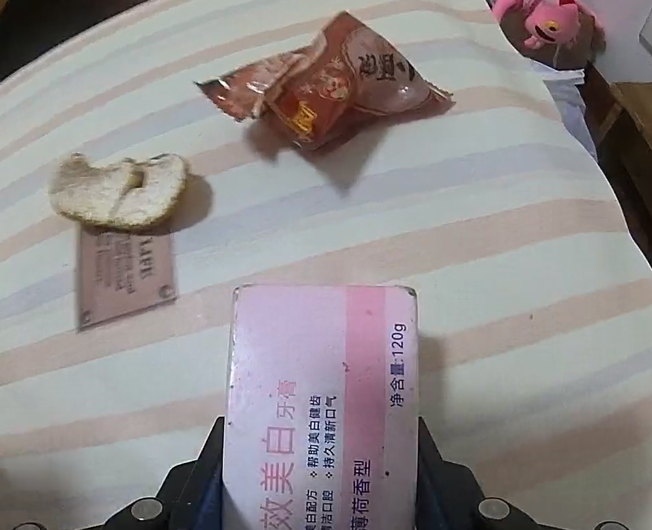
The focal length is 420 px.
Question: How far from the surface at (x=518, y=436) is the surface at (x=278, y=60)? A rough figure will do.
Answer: 16 cm

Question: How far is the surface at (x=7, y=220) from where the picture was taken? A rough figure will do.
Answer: 18 cm

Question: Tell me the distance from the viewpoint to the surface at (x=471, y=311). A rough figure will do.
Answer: 14 cm

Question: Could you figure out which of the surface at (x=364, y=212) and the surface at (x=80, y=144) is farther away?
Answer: The surface at (x=80, y=144)

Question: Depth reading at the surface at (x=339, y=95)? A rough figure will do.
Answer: 14 cm

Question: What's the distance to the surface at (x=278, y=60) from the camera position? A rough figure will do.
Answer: 15 cm

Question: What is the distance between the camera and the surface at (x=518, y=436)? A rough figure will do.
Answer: 12 cm

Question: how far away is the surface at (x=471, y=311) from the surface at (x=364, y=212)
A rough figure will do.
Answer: 5 cm

